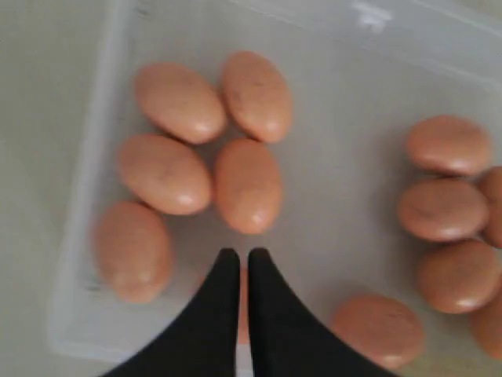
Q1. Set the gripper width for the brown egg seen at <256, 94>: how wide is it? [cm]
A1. 3.9 cm

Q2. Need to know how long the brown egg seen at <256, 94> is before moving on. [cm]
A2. 5.8 cm

